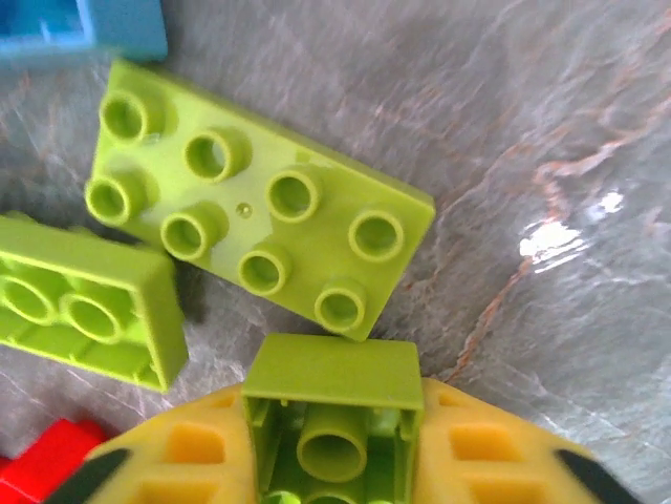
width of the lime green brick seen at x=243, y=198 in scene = 0.032 metres
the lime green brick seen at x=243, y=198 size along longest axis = 0.062 metres
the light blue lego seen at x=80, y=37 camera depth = 0.058 metres
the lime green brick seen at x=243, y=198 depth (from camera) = 0.077 metres
